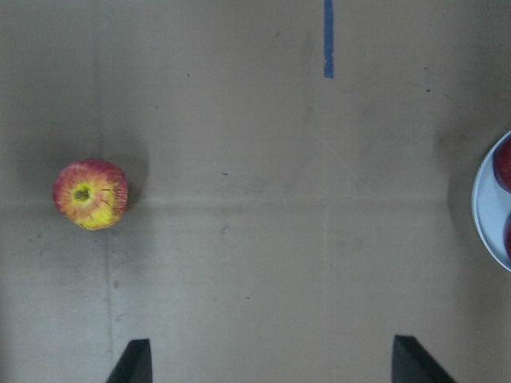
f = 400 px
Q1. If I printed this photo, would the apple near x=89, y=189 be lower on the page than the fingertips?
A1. No.

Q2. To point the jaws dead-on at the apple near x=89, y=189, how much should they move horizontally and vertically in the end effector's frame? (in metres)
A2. It's 0.156 metres to the left and 0.051 metres up in the gripper's frame.

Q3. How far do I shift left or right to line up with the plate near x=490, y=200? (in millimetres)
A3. 259 millimetres to the right.

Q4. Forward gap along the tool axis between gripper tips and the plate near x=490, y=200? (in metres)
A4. Still 0.278 metres.

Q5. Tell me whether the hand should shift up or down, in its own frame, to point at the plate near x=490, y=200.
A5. To aim directly at the plate near x=490, y=200, the end effector must shift, in its own frame, up.

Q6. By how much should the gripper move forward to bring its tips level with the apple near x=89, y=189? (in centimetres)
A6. Estimated 21.9 centimetres.

